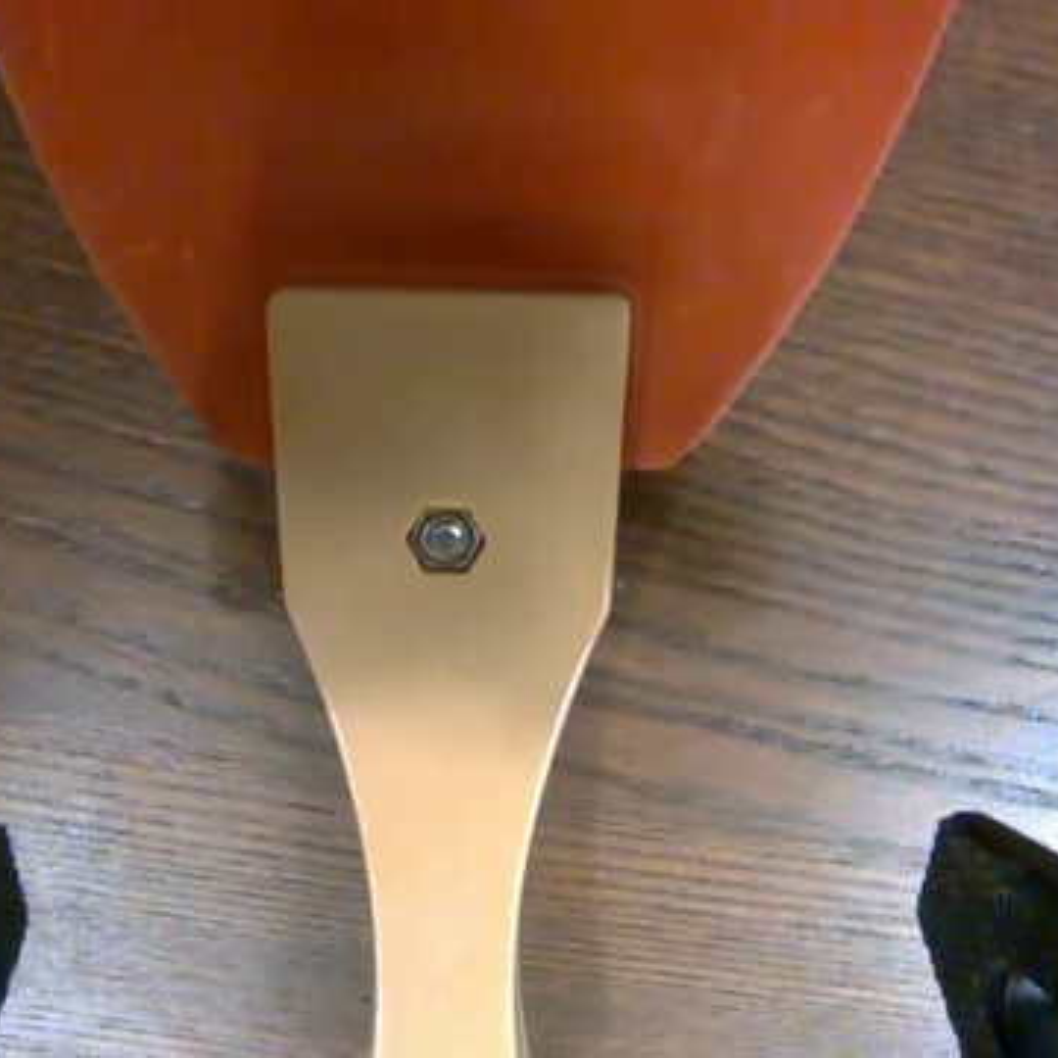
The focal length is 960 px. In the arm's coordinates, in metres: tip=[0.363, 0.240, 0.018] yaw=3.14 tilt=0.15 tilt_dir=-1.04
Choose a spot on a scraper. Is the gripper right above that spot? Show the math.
Scraper: at (451, 677)
Going straight down, the gripper lands at: (478, 802)
Error right in the image ≈ -0.003 m
Error up in the image ≈ 0.015 m
Image right, in the arm's axes = (cos(yaw), sin(yaw)) = (cos(3.14), sin(3.14)) = (-1.000, 0.002)
Image up, in the arm's axes = (-sin(yaw), cos(yaw)) = (-0.002, -1.000)
Move = error right × image right + error up × image up = -0.003 × (-1.000, 0.002) + 0.015 × (-0.002, -1.000) = (0.003, -0.015) m
New position = tip + move = (0.363, 0.240) + (0.003, -0.015) = (0.366, 0.225) m
Distance to move = √(0.003² + (-0.015)²) = 0.015 m
Lined up (within 0.02 m)? 0.015 < 0.02, so yes
